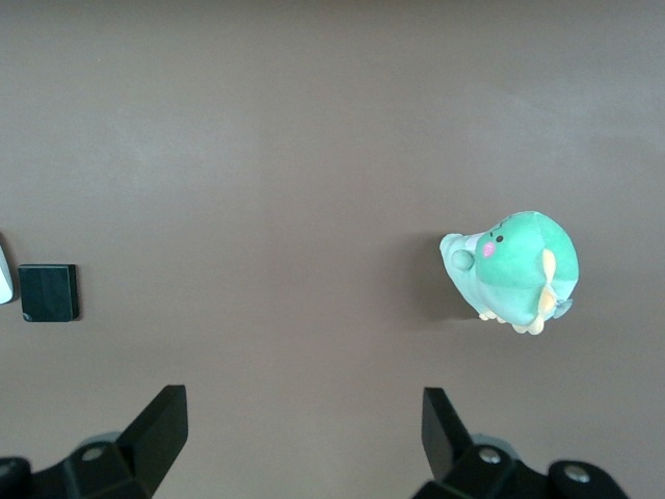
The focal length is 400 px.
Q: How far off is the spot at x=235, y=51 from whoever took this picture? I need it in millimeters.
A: 547 millimeters
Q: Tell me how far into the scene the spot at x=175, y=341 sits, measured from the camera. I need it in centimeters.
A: 60.1 centimeters
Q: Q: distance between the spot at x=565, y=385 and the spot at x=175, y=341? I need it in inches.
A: 23.6 inches
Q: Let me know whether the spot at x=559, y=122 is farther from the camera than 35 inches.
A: no
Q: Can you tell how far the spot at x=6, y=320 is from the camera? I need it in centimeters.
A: 59.6 centimeters
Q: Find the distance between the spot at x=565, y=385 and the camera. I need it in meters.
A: 0.611 meters
